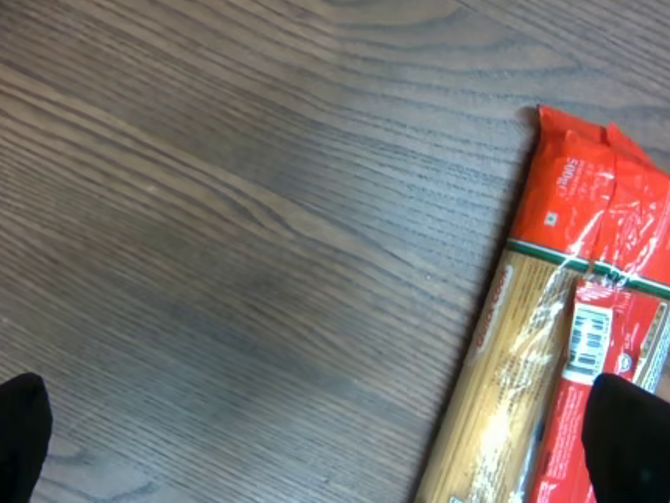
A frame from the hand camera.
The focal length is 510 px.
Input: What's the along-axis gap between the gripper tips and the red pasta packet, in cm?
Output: 12 centimeters.
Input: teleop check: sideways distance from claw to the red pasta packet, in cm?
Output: 14 centimeters to the right.
